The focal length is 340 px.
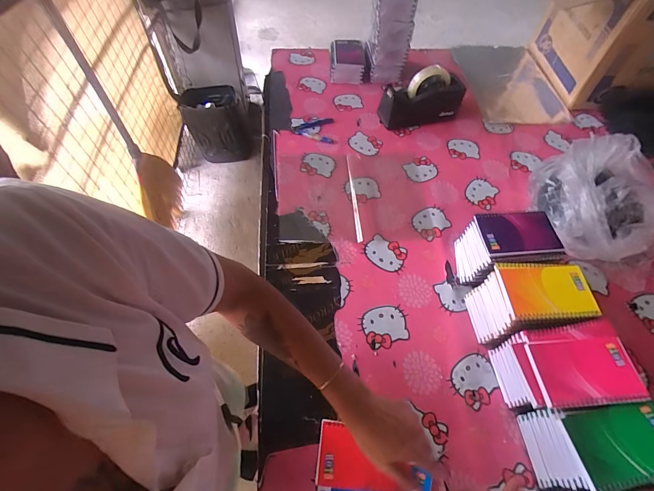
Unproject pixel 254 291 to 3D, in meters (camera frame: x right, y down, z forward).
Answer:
(-0.091, 0.058, 0.432)

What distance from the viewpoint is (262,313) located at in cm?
43.3

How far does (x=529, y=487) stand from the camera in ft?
1.599

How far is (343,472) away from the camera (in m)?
0.478

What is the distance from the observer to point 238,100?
1.822 meters

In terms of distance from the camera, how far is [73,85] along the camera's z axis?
1018 millimetres

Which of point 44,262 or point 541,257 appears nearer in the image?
point 44,262

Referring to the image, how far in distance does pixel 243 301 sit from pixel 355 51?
91.1 centimetres

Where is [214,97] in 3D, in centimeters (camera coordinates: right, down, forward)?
(-63.2, -83.1, 192.5)

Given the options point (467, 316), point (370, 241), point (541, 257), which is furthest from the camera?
point (370, 241)

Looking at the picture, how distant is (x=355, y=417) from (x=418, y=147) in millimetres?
667

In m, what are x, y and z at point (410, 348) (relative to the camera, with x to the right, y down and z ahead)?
(0.144, 0.177, 0.589)

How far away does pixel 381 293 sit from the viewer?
641 mm

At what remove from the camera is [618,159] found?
2.403ft

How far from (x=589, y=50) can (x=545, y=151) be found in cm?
33.7

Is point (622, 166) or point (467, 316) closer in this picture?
point (467, 316)

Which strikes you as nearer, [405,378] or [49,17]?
[405,378]

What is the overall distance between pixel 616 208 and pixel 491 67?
0.813 m

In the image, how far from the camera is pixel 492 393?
554mm

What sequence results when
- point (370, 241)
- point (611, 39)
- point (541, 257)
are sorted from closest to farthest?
point (541, 257) < point (370, 241) < point (611, 39)

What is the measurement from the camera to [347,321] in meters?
0.612

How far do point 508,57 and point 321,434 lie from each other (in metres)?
1.347

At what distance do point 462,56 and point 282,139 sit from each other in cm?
79.9
